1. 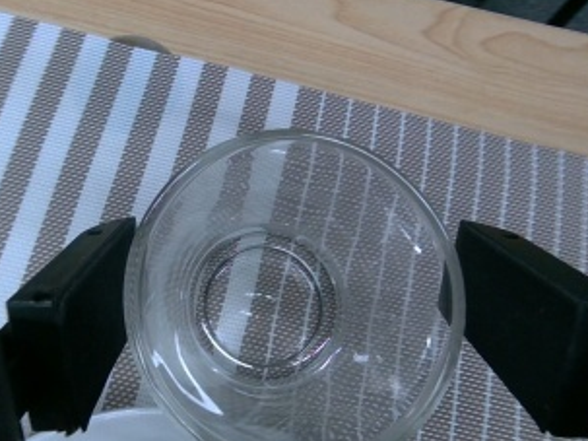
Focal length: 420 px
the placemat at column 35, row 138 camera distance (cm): 17.1
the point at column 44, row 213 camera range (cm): 16.4
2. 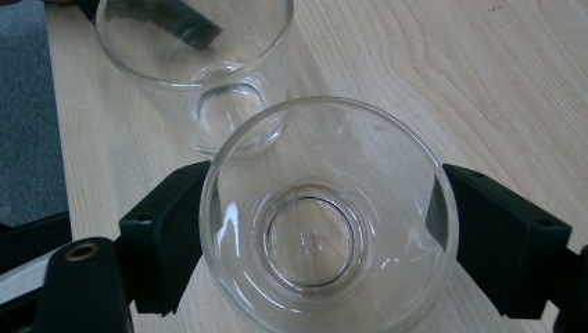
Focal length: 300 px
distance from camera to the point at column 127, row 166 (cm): 17.9
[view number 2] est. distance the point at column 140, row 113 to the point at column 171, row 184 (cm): 13.1
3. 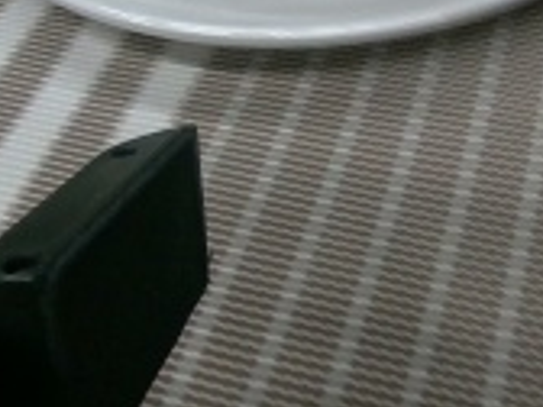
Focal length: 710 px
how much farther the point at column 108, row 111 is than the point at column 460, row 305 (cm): 3.9
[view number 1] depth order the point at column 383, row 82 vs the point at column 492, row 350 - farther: point at column 383, row 82
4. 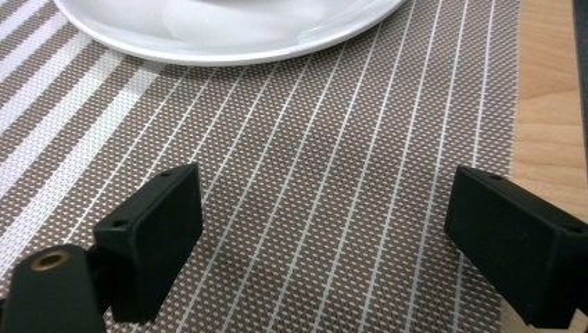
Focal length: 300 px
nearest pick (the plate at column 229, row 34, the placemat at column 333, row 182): placemat
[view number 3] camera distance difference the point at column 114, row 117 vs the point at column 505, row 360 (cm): 4.4
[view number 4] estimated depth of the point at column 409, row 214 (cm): 10.5
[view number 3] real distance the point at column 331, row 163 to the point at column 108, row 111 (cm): 5.2
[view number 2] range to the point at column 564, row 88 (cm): 20.1
